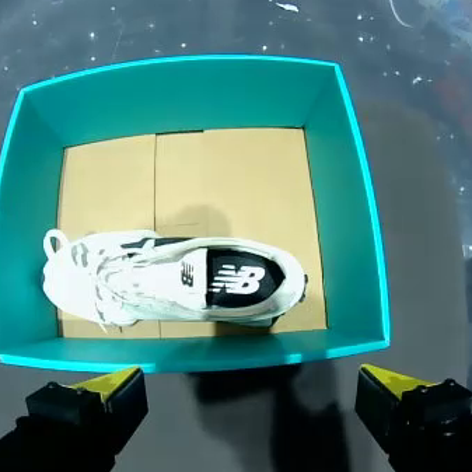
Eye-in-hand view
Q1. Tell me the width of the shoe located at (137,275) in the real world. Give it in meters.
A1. 0.074 m

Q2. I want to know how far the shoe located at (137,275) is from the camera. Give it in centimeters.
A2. 25.8 cm

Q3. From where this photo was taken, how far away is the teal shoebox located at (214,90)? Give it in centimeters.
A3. 29.9 cm

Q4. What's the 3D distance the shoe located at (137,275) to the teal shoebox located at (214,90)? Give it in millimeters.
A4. 224 mm

